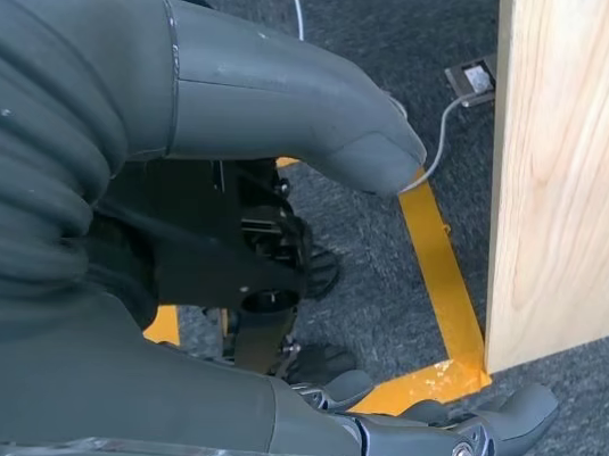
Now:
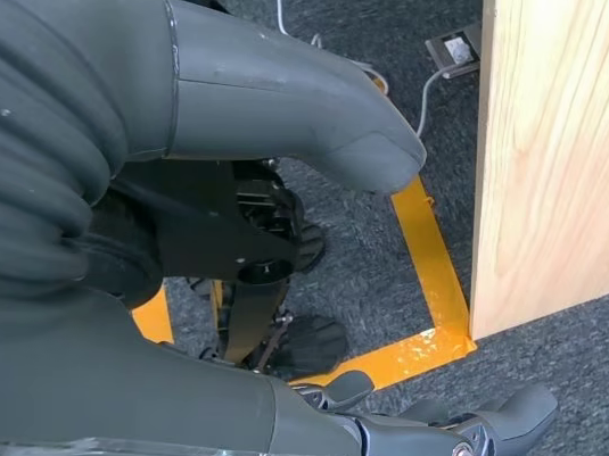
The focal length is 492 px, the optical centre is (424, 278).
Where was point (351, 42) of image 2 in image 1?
[371, 71]
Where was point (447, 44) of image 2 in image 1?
[467, 73]
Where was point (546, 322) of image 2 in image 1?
[565, 357]
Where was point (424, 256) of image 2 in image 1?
[439, 285]
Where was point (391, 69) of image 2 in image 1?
[410, 97]
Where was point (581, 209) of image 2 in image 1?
[603, 241]
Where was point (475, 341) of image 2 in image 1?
[490, 375]
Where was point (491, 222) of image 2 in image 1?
[507, 253]
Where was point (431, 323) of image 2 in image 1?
[445, 355]
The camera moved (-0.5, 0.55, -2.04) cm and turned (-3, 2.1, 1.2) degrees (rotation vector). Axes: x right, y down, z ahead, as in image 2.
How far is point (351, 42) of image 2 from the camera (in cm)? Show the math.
Match in image 1: (371, 71)
Lens distortion: small
Without the rotation = (371, 71) rotated by (3, -2.1, -1.2) degrees = (346, 40)
Disparity in x = 346 - 351 = -5 px, too small to triangulate
Depth: about 98.5 cm
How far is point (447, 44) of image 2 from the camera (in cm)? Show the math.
Match in image 1: (467, 73)
Lens distortion: small
Without the rotation = (467, 73) rotated by (3, -2.1, -1.2) degrees = (445, 42)
Disparity in x = 445 - 447 = -2 px, too small to triangulate
Depth: about 96.3 cm
